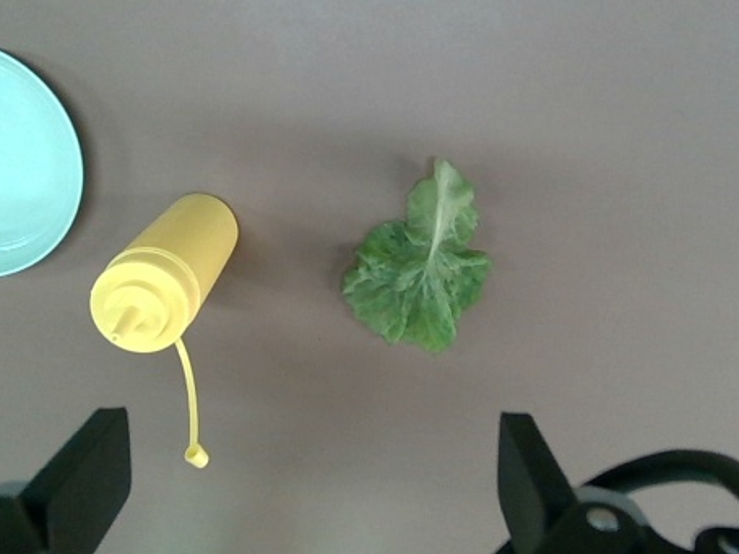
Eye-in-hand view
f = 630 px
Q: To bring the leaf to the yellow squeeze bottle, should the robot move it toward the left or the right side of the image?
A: Left.
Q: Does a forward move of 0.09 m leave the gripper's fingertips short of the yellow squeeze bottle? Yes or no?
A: Yes.
